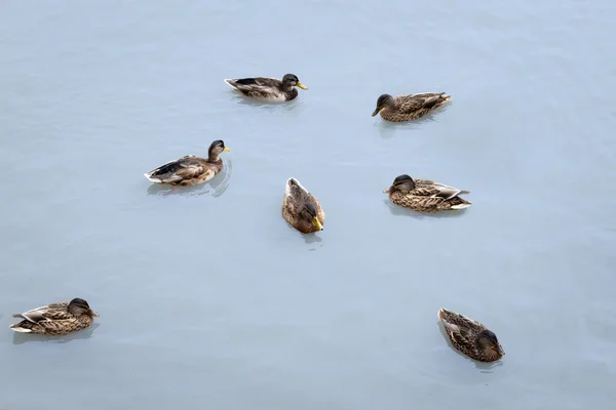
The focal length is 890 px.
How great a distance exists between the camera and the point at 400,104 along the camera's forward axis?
496 inches

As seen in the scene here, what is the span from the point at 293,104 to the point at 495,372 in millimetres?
5461

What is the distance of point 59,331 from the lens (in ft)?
30.8

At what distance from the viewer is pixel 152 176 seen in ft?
37.0

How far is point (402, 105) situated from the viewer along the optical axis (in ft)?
41.3

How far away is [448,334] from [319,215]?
2.23 metres

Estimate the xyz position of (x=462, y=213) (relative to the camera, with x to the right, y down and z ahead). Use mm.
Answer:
(1923, 109, 11109)

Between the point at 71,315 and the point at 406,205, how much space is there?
425 centimetres

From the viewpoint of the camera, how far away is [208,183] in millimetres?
11672

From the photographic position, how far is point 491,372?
9141 millimetres

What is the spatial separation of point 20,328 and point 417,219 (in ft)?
15.9

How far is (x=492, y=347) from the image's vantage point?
9.08m

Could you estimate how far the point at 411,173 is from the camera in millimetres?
11711

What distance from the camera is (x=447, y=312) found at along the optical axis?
9523 mm

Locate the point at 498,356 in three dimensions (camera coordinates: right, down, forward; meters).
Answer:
(1.95, 1.55, 9.15)

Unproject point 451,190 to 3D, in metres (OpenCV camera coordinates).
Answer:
(1.76, -0.18, 10.96)
